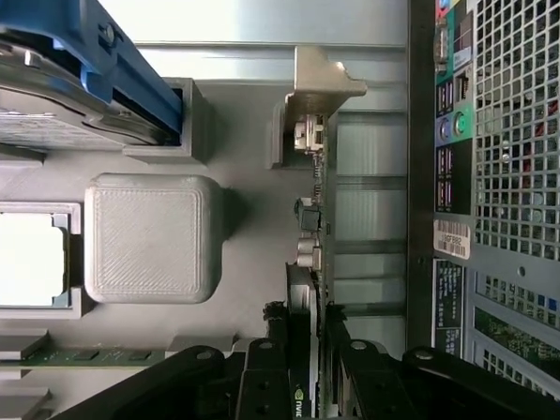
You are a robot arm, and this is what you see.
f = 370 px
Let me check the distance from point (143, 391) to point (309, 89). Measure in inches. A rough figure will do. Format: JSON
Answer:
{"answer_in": 4}
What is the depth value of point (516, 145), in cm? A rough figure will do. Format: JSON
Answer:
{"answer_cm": 14}
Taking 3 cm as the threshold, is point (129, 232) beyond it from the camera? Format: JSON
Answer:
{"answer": true}
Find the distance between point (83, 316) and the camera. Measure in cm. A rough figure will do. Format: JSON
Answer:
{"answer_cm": 22}
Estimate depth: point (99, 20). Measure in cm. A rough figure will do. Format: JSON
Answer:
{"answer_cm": 9}
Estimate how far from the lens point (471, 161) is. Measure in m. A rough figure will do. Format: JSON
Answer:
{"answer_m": 0.17}
